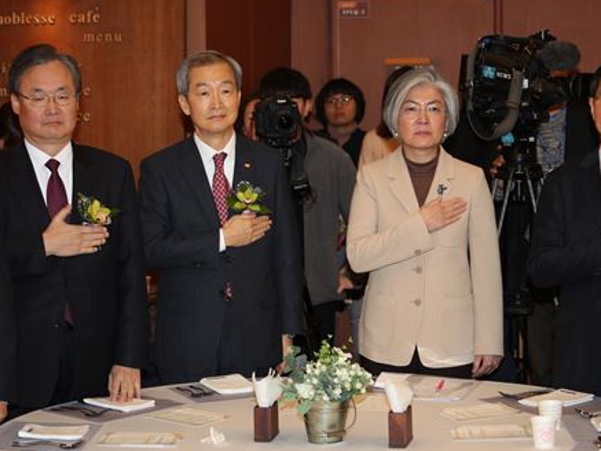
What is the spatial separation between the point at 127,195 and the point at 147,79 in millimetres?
2807

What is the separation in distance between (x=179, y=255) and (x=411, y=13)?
563 centimetres

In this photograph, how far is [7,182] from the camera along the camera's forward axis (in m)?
3.70

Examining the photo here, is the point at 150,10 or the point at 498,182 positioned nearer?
the point at 498,182

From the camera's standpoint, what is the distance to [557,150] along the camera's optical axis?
208 inches

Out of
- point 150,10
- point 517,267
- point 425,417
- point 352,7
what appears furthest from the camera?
point 352,7

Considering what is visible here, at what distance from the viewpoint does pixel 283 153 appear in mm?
4684

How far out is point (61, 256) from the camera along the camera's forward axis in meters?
3.66

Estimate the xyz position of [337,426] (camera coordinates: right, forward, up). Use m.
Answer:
(0.09, 2.97, -0.50)

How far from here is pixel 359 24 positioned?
9165 millimetres

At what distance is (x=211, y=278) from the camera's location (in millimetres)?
3946

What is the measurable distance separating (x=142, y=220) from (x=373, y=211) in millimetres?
813

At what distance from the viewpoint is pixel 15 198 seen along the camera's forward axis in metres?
3.69

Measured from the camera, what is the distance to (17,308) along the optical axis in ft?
12.0

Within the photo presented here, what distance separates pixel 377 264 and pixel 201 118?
0.77m

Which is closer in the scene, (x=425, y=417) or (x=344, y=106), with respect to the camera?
(x=425, y=417)

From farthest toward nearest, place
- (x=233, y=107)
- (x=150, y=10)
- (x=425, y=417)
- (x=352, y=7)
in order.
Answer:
1. (x=352, y=7)
2. (x=150, y=10)
3. (x=233, y=107)
4. (x=425, y=417)

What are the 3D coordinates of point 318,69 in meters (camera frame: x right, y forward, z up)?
(0.14, 9.20, 1.19)

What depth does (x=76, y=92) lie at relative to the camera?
382cm

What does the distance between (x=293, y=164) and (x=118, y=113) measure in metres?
2.07

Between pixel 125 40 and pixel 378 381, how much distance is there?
3465 mm

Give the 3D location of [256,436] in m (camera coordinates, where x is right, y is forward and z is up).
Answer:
(-0.11, 3.00, -0.53)

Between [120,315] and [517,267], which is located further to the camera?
[517,267]
